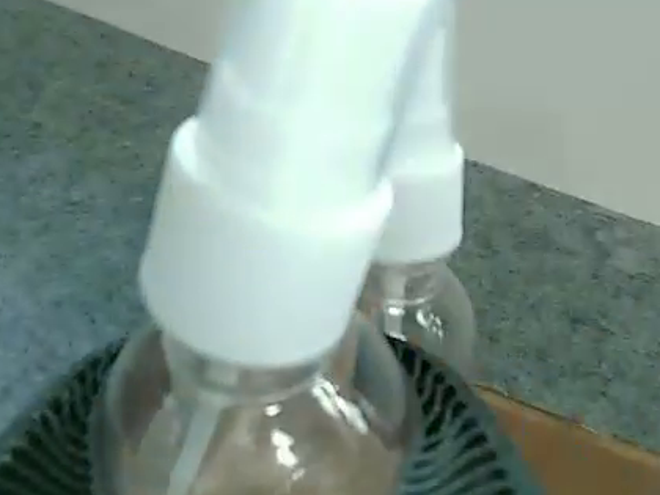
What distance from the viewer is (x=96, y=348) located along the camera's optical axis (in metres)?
0.233

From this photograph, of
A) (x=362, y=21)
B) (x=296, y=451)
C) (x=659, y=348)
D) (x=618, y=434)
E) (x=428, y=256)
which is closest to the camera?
(x=362, y=21)

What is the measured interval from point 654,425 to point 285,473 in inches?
7.47

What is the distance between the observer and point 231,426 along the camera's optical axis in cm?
8.6

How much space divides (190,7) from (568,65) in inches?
7.22

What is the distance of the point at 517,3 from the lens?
0.278 m

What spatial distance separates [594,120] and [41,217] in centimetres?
22.5

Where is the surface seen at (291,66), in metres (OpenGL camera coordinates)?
(-0.003, 0.016, -0.062)

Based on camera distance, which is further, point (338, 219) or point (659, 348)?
point (659, 348)

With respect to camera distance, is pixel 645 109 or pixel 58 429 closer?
pixel 58 429

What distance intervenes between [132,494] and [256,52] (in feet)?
0.190

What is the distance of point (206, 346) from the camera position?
0.075 metres

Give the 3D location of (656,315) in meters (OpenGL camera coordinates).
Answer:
(0.121, -0.025, -0.274)

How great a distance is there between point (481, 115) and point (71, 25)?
0.736 feet

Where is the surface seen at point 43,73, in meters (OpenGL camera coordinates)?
(-0.142, 0.086, -0.340)

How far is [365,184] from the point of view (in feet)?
0.228

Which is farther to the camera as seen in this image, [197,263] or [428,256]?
[428,256]

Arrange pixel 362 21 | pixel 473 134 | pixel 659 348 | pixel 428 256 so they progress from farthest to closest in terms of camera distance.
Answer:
pixel 473 134, pixel 659 348, pixel 428 256, pixel 362 21

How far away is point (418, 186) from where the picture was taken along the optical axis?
0.115m

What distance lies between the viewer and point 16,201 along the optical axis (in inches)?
10.87

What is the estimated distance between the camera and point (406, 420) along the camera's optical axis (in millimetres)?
95

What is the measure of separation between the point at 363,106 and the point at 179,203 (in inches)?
0.80

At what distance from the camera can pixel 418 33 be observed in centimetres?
6.6
